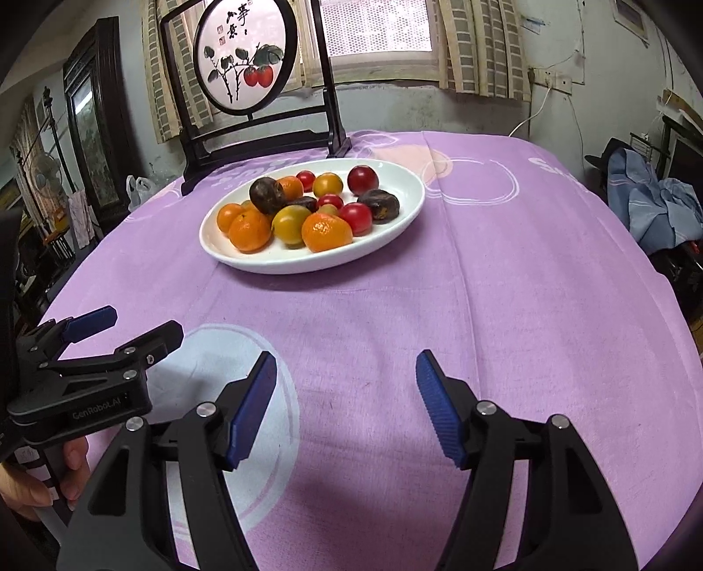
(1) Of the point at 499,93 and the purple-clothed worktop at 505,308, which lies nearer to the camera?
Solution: the purple-clothed worktop at 505,308
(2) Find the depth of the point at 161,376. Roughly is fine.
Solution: roughly 17 cm
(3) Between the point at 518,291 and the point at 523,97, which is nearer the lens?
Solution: the point at 518,291
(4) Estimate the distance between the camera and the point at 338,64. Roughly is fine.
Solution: roughly 80 cm
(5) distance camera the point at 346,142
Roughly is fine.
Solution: roughly 48 cm
